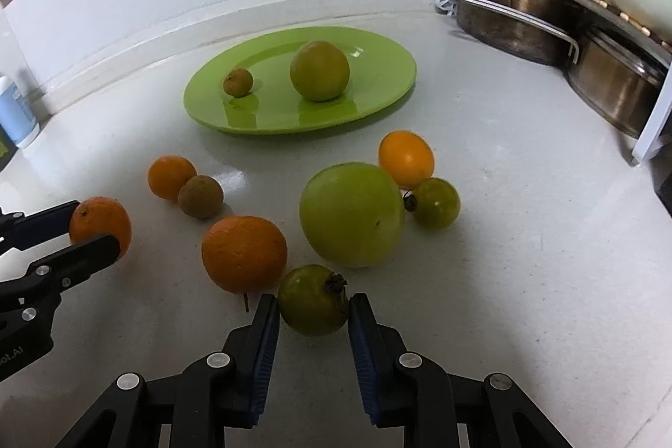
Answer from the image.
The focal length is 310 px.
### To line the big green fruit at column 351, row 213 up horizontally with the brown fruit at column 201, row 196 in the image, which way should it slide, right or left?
Left

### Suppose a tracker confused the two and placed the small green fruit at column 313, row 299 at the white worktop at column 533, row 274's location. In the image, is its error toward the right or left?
Right

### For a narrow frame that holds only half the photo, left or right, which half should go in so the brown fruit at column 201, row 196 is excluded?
Right

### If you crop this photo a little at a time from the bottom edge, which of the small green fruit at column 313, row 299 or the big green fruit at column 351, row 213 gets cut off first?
The small green fruit

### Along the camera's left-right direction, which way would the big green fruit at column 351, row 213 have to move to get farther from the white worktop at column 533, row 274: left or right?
Left

